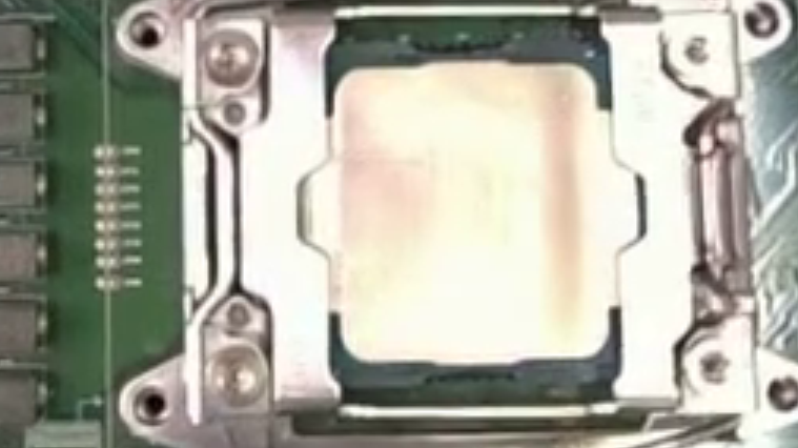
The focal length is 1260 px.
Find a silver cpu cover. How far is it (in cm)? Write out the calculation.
Pixel: (471, 250)
Edges: (184, 227), (745, 198)
Span in pixels = sqrt((745 - 184)^2 + (227 - 198)^2) = 562 px
True span ≈ 8.2 cm
Distance = focal length * true span / span in pixels = 1260 * 8.2 / 562 = 18.4 cm
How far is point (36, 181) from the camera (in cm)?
18.3
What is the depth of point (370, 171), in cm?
18.2
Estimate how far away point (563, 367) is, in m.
0.183
